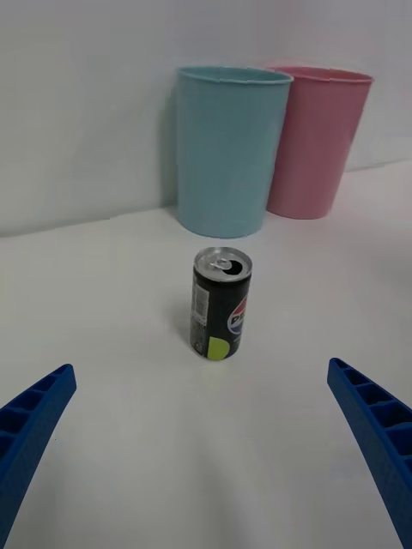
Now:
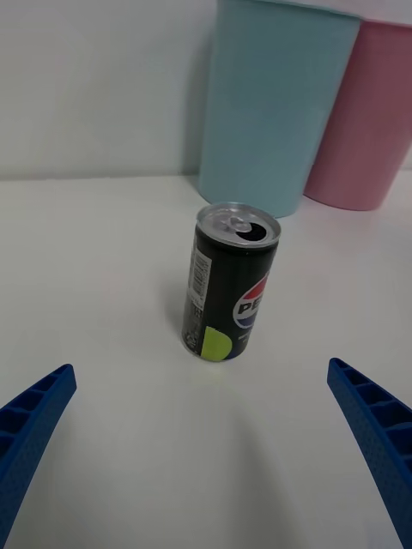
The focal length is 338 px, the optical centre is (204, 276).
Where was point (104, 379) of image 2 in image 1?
[142, 385]
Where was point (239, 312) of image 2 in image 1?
[231, 323]
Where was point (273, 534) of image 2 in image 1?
[275, 463]
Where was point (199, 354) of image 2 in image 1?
[206, 356]
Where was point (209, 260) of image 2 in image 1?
[207, 292]
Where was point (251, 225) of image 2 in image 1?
[231, 262]
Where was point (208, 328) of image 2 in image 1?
[211, 337]
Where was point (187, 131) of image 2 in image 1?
[162, 171]
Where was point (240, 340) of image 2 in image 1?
[235, 342]
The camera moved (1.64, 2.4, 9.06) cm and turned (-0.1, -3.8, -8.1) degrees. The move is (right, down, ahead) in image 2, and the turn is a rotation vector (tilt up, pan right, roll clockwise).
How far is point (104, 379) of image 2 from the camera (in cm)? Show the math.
Same point in image 1: (142, 385)
Lens distortion: small
Corrected for the turn = (142, 385) rotated by (0.1, 3.8, 8.1) degrees = (150, 375)
Disparity in x = 150 - 104 = 46 px
Pixels from centre = 150 - 204 = -54 px
Depth = (focal length · move right - pixels from centre · move ahead) / disparity = (338 · 1.64 - (-54) · 9.06) / 46 = (554.32 - (-489.24)) / 46 = 1043.56 / 46 = 22.7 cm
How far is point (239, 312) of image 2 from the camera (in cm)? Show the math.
Same point in image 1: (231, 323)
Lens distortion: small
Corrected for the turn = (231, 323) rotated by (0.1, 3.8, 8.1) degrees = (247, 328)
Disparity in y = 328 - 312 = 16 px
Pixels from centre = 328 - 276 = 52 px
Depth = (focal length · move down - pixels from centre · move ahead) / disparity = (338 · 2.4 - 52 · 9.06) / 16 = (811.2 - 471.12) / 16 = 340.08 / 16 = 21.3 cm
